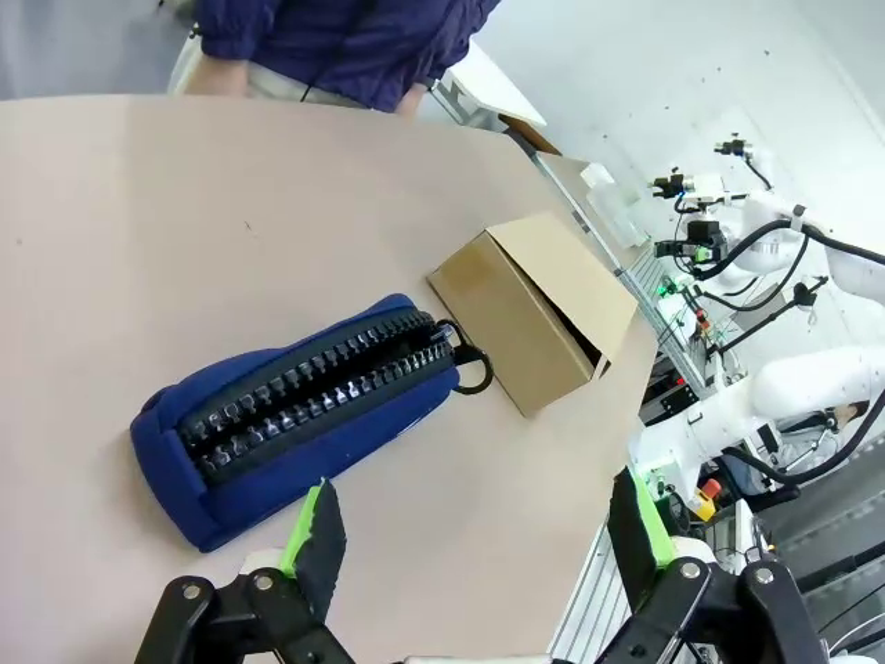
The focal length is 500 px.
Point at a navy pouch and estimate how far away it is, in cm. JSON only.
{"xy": [306, 417], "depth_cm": 22.4}
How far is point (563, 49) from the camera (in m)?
2.963
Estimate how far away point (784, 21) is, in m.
2.202
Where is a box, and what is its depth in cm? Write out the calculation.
Position in the image: (533, 311)
Opposite edges: (487, 229), (595, 379)
Apparent span = sqrt((595 - 487)^2 + (379 - 229)^2) = 185 px
Actual span: about 18.1 cm
Distance from the camera = focal length * actual span / apparent span = 500 * 18.1 / 185 = 48.9 cm
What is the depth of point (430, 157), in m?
0.707
